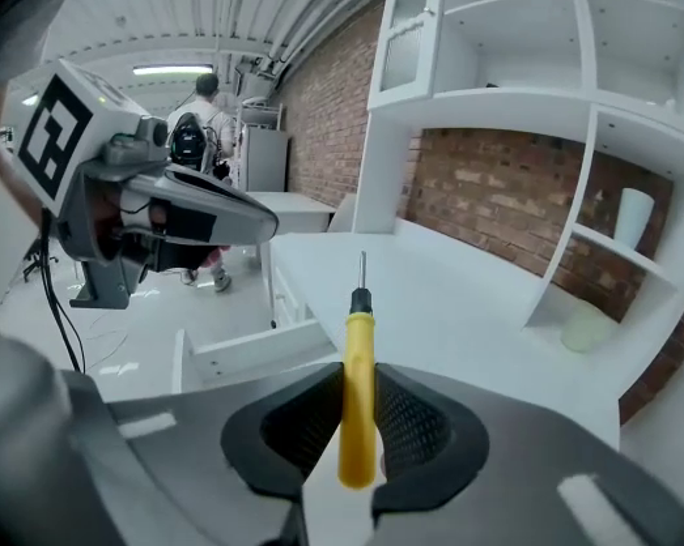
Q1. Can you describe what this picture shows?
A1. A gripper holds a yellow-handled screwdriver in front of a white desk with shelves, while another gripper device and a person wearing a backpack are visible on the left.

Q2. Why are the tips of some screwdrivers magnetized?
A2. A magnetized tip holds steel screws in place so they are easier to position and less likely to fall.

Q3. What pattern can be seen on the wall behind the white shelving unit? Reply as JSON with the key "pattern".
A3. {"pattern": "brick"}

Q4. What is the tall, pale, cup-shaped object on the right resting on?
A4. It is resting on a small white shelf of the desk unit.

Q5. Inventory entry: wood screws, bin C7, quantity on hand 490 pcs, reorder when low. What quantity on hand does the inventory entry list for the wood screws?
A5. 490 pcs

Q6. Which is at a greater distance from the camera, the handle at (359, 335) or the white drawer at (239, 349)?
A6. the white drawer

